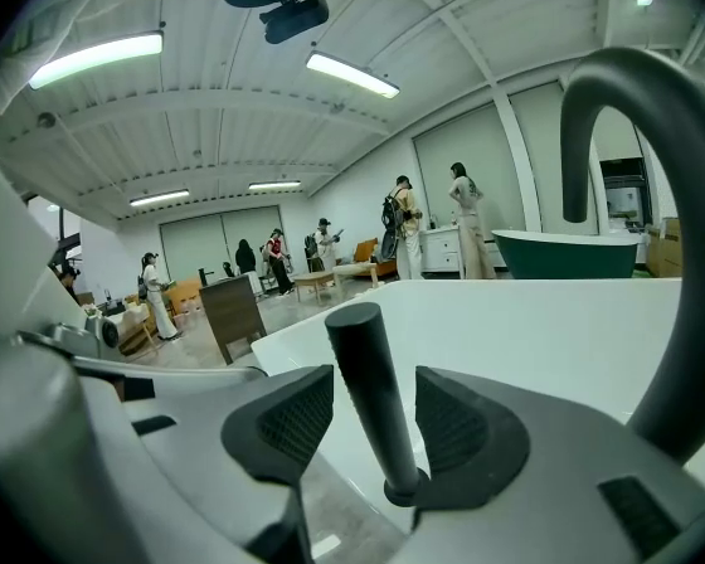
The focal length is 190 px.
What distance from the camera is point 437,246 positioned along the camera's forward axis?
2536 millimetres

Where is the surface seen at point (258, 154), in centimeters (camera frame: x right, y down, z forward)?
(-179.7, -233.8, 295.2)

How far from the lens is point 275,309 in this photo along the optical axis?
3.30 meters

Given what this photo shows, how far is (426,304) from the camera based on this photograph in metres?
0.79

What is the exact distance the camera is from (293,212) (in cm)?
510.6

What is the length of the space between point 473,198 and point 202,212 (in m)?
5.82

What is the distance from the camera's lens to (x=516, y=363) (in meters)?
0.51

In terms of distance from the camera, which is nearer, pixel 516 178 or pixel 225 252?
pixel 516 178

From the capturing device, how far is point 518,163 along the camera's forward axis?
5.436ft

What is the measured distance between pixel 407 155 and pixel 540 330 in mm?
3535

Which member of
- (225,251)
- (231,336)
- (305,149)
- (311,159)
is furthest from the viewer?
(225,251)

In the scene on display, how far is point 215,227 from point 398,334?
5.40 metres

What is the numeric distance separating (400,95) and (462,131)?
1093mm

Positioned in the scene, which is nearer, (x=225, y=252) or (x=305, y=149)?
(x=305, y=149)

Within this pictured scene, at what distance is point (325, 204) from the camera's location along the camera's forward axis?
5293 mm

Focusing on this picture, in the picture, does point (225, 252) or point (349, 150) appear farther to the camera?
point (225, 252)

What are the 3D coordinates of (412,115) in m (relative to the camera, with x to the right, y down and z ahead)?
(0.930, -2.737, 2.368)

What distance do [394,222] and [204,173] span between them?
11.653 ft

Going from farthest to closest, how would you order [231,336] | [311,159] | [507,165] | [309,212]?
[309,212] > [311,159] > [507,165] > [231,336]

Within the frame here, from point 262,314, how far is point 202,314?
211.0 cm

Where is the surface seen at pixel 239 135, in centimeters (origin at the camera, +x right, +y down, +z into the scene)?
(-179.0, -220.7, 225.2)

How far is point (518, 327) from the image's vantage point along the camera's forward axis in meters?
0.51

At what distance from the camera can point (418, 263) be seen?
250.4cm
